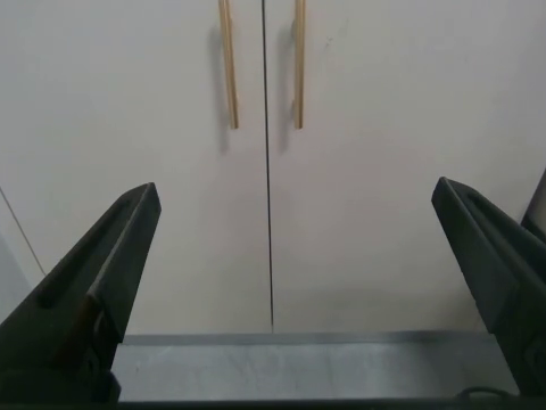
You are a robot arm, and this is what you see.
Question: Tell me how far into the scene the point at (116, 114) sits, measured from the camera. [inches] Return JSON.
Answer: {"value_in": 18.6}

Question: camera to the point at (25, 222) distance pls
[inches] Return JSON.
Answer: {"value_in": 22.5}

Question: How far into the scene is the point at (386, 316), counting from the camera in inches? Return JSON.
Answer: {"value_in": 28.7}

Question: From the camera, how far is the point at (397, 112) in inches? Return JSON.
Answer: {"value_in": 18.8}

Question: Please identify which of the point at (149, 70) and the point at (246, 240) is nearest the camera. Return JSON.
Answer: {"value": "point at (149, 70)"}

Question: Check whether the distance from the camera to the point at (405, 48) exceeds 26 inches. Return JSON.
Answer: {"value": false}

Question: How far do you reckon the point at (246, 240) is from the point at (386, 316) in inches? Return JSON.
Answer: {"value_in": 13.1}

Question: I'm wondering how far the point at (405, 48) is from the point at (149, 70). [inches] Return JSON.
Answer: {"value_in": 11.8}

